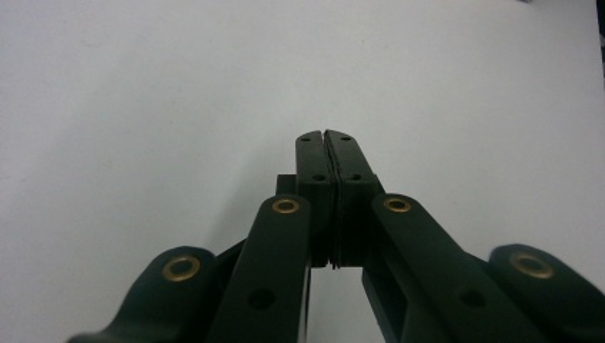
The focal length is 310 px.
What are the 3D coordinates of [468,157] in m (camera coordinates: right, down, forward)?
(0.082, -0.007, 0.153)

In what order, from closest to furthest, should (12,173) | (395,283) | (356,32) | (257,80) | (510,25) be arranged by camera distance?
(395,283) → (12,173) → (257,80) → (356,32) → (510,25)

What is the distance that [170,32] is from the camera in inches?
5.63

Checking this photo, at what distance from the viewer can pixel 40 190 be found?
0.110 m

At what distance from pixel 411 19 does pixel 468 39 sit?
0.037 metres

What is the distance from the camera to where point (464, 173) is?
14.9 cm

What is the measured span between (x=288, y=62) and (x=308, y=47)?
1.5cm

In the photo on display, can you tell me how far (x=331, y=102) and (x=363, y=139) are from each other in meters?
0.024

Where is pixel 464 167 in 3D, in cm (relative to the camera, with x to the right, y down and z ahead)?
(7.9, -0.2, 15.0)

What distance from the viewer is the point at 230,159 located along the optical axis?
12.9 centimetres

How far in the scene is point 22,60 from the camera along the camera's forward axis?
12.6 centimetres

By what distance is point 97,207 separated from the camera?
4.39 inches

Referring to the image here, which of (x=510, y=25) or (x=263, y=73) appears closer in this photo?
(x=263, y=73)

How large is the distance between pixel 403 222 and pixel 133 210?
0.096 m

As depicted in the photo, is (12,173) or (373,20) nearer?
(12,173)

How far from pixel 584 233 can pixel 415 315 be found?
6.03 inches

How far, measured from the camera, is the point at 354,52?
0.164 meters

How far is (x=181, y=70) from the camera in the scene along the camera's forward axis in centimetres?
13.8

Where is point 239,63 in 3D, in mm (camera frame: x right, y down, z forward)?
(-30, -51, 147)

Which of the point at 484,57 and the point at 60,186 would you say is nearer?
the point at 60,186

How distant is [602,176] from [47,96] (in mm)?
270

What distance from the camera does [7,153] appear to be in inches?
4.43

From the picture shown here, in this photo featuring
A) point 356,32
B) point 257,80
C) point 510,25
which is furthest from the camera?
point 510,25
